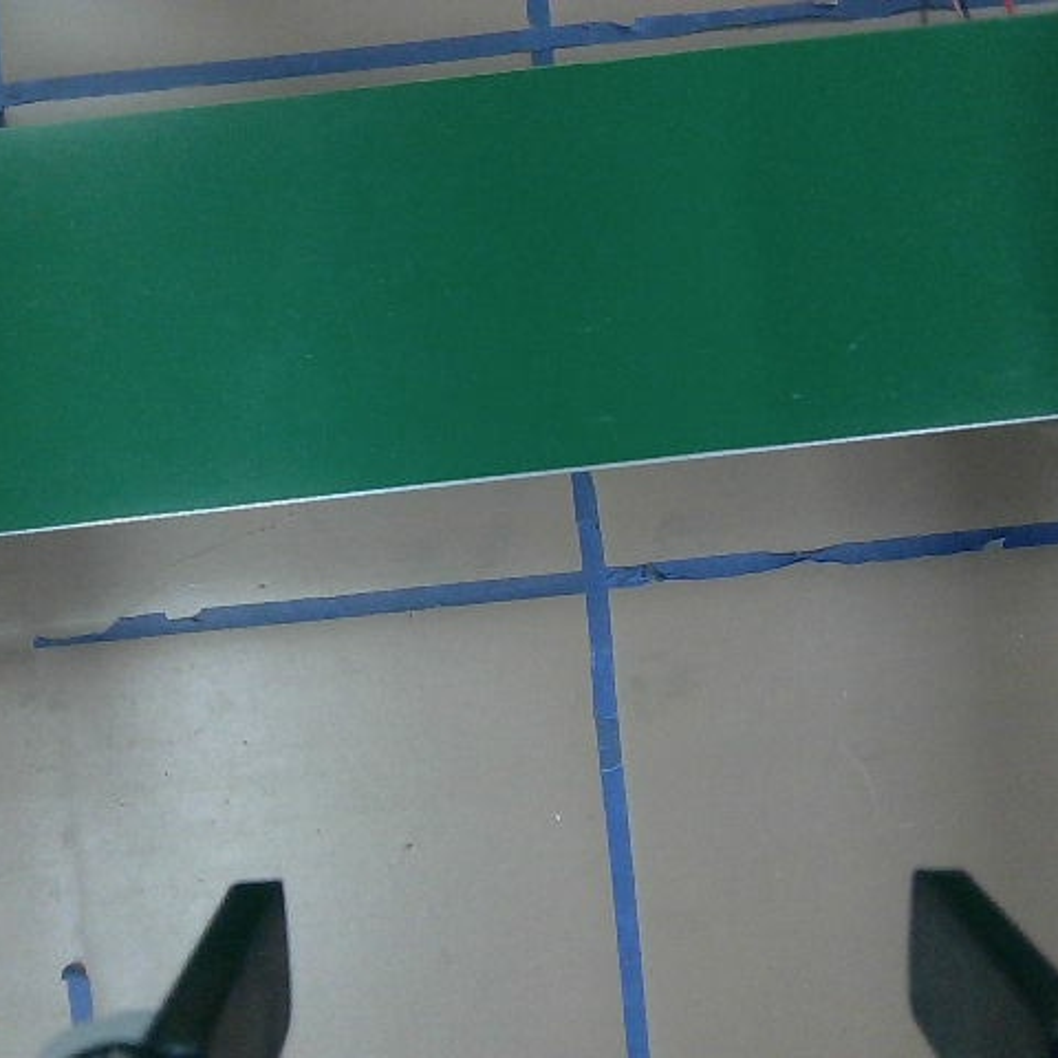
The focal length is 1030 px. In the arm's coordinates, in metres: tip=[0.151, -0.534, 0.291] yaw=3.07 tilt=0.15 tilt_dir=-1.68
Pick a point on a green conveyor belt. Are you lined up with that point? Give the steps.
Green conveyor belt: at (512, 289)
Where the gripper would land: (543, 687)
Offset right in the picture: about -0.010 m
Offset up in the picture: about 0.157 m
Picture right, in the arm's axes = (cos(yaw), sin(yaw)) = (cos(3.07), sin(3.07)) = (-0.997, 0.072)
Picture up, in the arm's axes = (-sin(yaw), cos(yaw)) = (-0.072, -0.997)
Move = offset right * picture right + offset up * picture up = -0.010 * (-0.997, 0.072) + 0.157 * (-0.072, -0.997) = (-0.001, -0.157) m
New position = tip + move = (0.151, -0.534) + (-0.001, -0.157) = (0.150, -0.691) m
Distance to move = sqrt((-0.001)^2 + (-0.157)^2) = 0.157 m
Lined up (within 0.02 m)? 0.157 >= 0.02, so no
